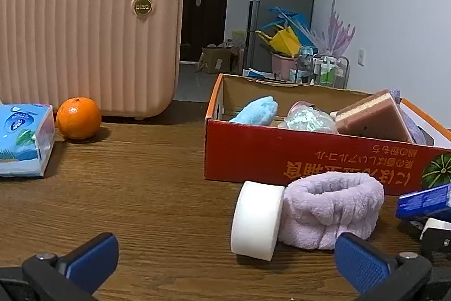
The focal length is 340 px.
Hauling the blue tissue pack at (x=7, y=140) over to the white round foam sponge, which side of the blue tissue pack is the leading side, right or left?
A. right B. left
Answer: A
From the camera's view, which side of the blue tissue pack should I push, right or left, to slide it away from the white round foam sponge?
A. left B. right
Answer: B
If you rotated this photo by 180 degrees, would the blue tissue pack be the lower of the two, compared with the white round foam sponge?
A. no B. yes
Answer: B
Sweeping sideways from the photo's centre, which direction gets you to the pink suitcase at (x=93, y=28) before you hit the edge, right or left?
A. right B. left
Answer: B
